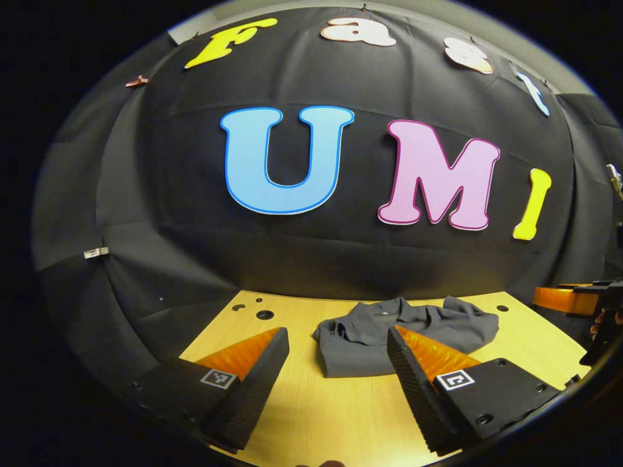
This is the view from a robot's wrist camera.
What's the range from the camera to the point at (x=463, y=344) (centimetres)?
36.4
What's the range from the camera to the dark grey collared garment at (x=373, y=334) (centimetres)?
47.6
What's the range from the camera to the point at (x=239, y=215) (centimetres)?
54.6
What's the range from the camera to the point at (x=387, y=391) (centimetres)?
27.3
What's the range from the camera to the point at (x=415, y=282) (centimetres)?
58.2
What's the range from the camera to the point at (x=335, y=189) (centimetres)?
49.5
